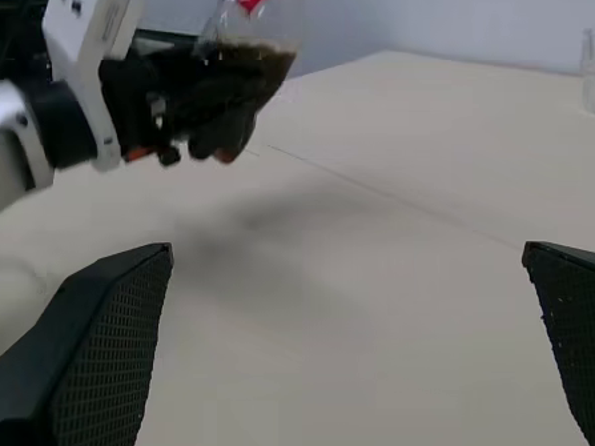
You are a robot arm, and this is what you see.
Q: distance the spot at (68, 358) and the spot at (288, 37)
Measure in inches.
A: 11.6in.
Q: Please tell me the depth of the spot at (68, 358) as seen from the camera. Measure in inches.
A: 2.4in.
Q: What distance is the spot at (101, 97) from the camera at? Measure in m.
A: 0.273m.
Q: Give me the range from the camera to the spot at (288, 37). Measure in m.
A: 0.324m.
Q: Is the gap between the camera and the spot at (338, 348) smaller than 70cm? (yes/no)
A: Yes.
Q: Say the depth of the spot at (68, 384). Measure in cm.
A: 6.1cm.
